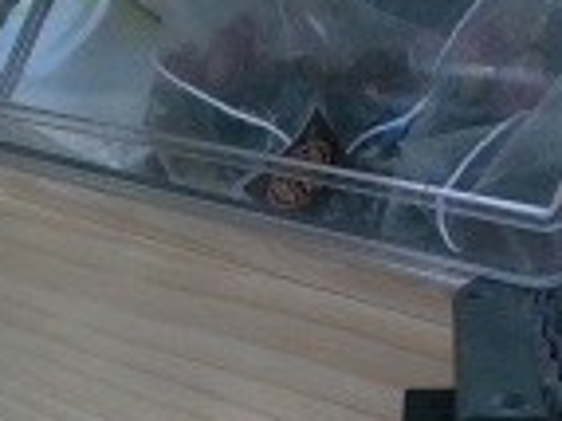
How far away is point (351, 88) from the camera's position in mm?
167

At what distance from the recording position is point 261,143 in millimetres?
156

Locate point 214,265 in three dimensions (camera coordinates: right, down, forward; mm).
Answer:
(-18, 16, 252)

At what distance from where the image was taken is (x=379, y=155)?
0.153 meters

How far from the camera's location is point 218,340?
0.229 metres

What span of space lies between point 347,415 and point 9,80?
0.353 feet

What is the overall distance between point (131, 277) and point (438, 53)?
0.426ft

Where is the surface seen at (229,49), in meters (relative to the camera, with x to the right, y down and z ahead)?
(-0.008, -0.030, 0.167)

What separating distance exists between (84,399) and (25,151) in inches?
3.33

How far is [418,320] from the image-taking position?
0.208 meters

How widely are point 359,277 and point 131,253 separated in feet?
0.255

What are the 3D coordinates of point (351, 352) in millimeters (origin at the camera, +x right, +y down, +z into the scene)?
(18, 35, 209)

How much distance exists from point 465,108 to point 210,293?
113 millimetres

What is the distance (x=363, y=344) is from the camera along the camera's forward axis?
0.686 feet

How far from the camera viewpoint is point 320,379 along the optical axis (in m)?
0.206

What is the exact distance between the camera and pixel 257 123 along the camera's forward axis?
0.155 m

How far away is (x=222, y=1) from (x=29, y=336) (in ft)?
0.405

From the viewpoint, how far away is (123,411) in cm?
22.2
